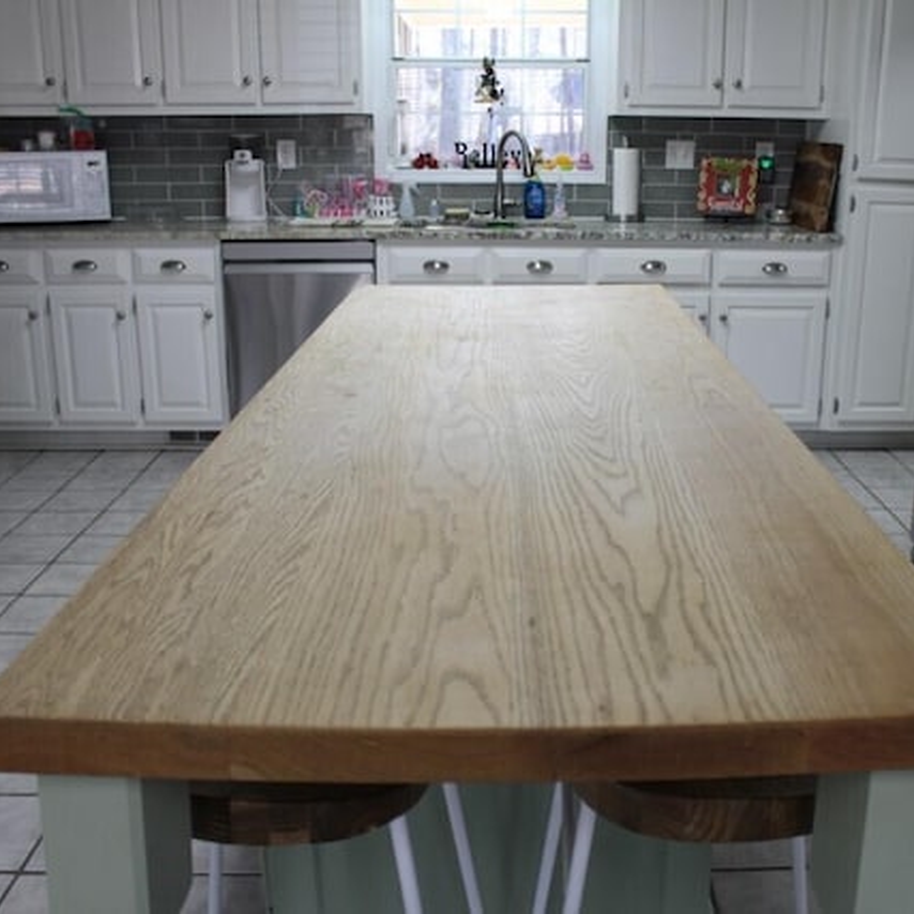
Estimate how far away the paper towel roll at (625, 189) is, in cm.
505.5
